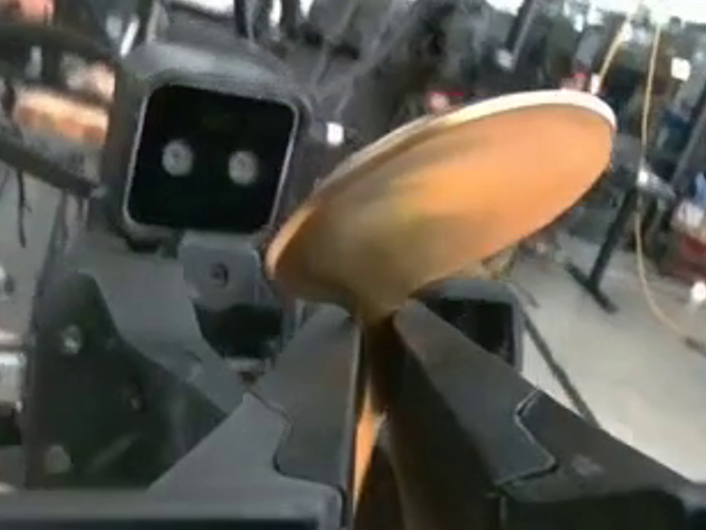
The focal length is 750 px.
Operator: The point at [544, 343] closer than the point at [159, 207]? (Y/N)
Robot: N
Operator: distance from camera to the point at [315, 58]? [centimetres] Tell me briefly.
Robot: Maybe 35.5 centimetres.
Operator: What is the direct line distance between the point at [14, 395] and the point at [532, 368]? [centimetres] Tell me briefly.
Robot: Looks like 326.7 centimetres.
